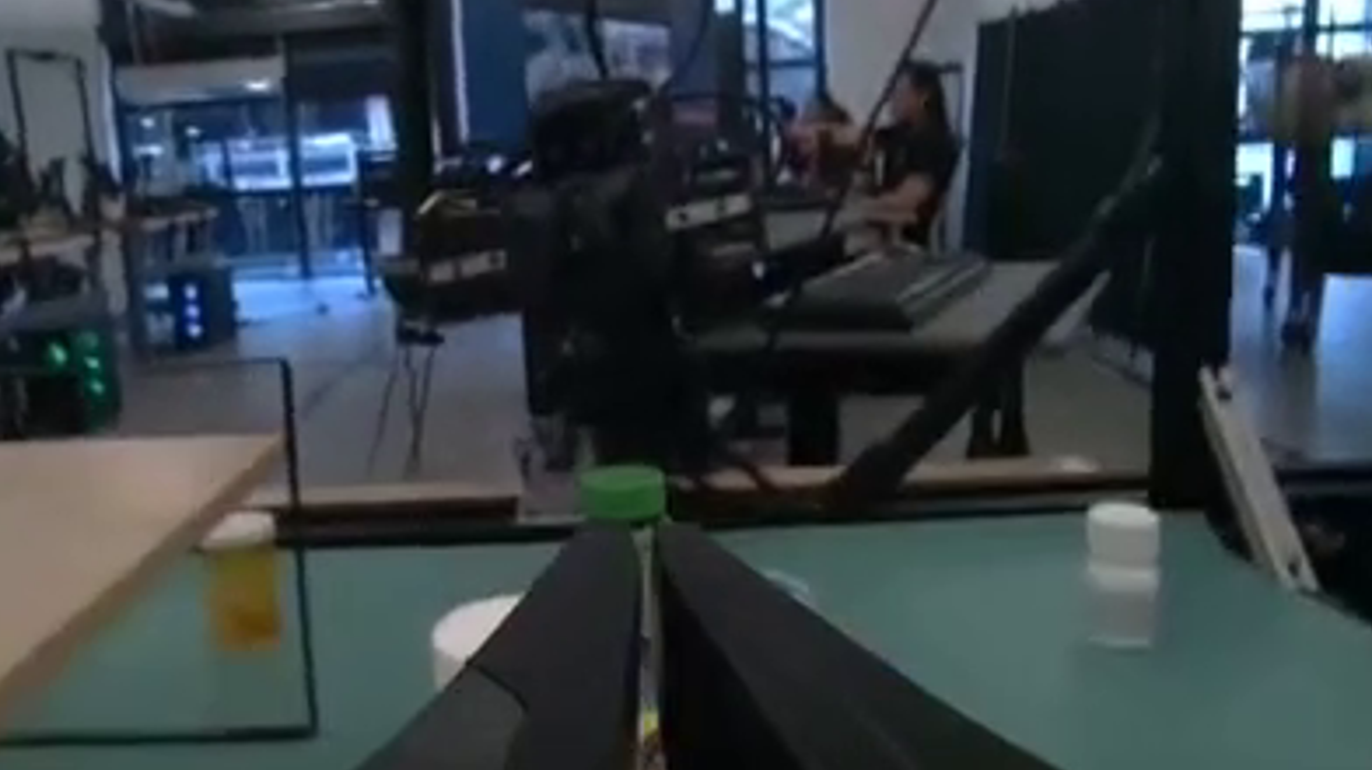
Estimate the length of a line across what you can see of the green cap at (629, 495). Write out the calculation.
True span ~ 4.5 cm
Opposite edges: (579, 495), (666, 495)
Span in the image = 666 - 579 = 87 px
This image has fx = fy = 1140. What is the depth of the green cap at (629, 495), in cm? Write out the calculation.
Distance from the camera = focal length * true span / span in the image = 1140 * 4.5 / 87 = 59.0 cm
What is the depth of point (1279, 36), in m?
4.460
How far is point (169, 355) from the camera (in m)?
5.090
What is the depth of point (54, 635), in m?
0.305
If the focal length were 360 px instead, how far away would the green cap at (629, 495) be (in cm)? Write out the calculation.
Distance from the camera = focal length * true span / span in the image = 360 * 4.5 / 87 = 18.6 cm
